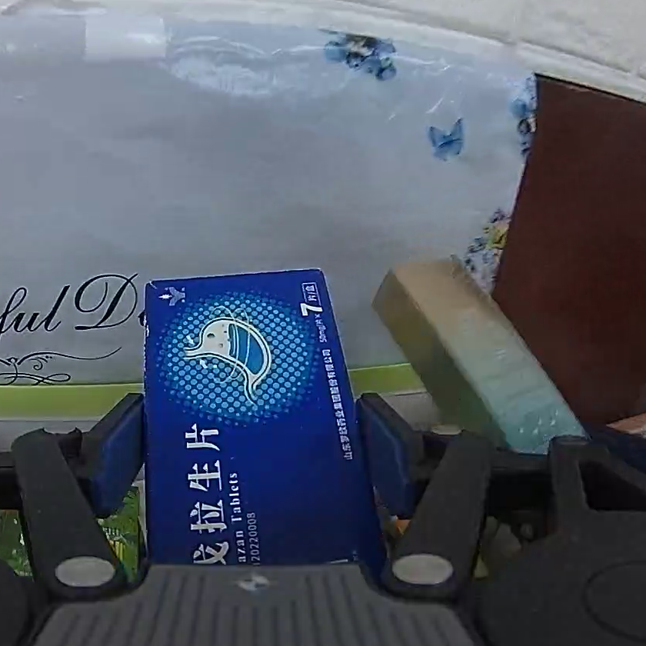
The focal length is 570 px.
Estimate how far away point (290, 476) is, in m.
0.121
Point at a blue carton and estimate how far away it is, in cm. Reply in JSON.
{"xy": [253, 441], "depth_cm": 12.7}
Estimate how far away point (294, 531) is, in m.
0.113
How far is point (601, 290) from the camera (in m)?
0.309
